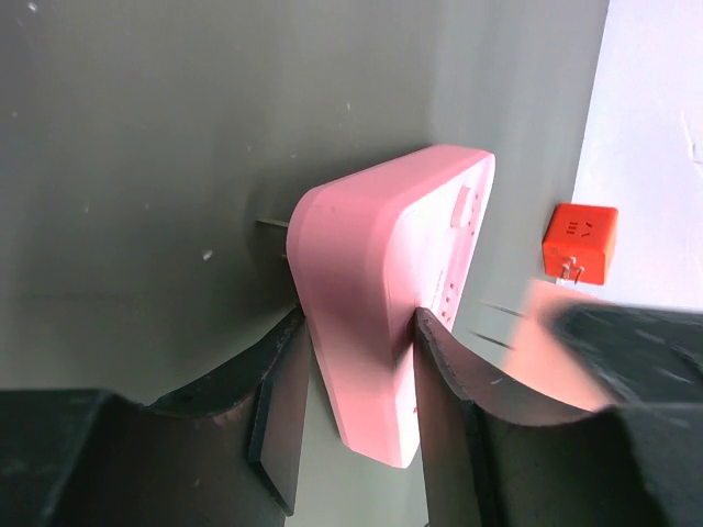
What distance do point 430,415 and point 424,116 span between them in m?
0.154

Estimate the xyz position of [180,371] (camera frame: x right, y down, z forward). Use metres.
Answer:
(-0.052, 0.031, 0.125)

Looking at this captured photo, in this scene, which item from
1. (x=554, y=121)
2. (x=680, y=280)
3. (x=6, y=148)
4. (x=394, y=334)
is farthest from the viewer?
(x=680, y=280)

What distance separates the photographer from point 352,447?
189 millimetres

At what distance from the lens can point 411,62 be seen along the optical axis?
7.60 inches

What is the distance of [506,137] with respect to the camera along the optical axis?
306 millimetres

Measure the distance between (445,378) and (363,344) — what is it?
50 millimetres

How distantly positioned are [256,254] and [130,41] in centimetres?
6.7

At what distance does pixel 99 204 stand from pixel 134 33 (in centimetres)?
4.1

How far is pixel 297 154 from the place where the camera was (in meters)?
0.147

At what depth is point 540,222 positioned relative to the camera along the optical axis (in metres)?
0.426

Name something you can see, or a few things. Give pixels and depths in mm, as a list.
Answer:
- flat pink socket (385, 298): 116 mm

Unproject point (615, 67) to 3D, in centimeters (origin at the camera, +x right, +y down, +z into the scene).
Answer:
(33.0, -25.1, 54.2)

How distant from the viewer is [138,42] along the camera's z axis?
0.327 feet

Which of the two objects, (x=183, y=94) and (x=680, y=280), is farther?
(x=680, y=280)

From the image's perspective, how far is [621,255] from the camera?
537 millimetres

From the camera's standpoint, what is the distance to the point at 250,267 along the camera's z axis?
0.457ft

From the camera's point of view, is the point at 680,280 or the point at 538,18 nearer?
the point at 538,18
